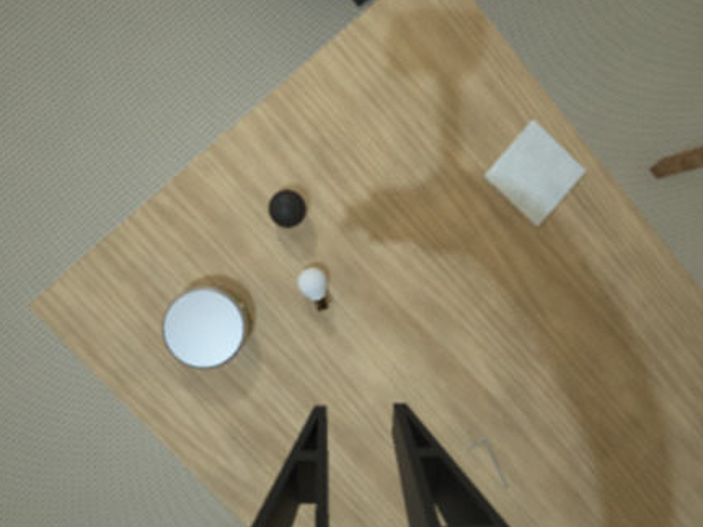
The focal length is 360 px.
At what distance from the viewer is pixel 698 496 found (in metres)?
0.46

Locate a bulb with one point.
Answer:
(313, 286)

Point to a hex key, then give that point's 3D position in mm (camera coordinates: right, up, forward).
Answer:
(491,457), at (164, -230, 418)

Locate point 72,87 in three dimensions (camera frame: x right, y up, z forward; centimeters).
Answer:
(-93.5, 58.4, 116.2)

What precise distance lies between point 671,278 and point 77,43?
5.445ft

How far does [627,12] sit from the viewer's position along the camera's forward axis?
1424mm

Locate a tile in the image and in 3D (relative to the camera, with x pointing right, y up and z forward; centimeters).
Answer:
(534,173), at (20.7, 10.1, 42.6)

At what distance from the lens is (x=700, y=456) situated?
45.6cm

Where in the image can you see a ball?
(287, 209)

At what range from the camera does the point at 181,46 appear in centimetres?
121.1

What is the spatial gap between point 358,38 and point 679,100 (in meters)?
1.65

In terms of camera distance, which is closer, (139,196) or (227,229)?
(227,229)

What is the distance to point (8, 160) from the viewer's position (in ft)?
3.71

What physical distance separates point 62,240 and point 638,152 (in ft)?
6.88

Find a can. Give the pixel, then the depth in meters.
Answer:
(206,327), 0.346 meters

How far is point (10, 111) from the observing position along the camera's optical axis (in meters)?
1.14

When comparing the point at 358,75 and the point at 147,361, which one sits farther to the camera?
the point at 358,75

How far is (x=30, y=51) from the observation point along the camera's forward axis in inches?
45.13

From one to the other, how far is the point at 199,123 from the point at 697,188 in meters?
1.86

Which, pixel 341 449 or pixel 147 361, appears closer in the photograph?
pixel 147 361

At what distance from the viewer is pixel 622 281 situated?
1.455ft

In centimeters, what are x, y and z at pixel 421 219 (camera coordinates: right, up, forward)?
(7.8, 4.8, 41.2)
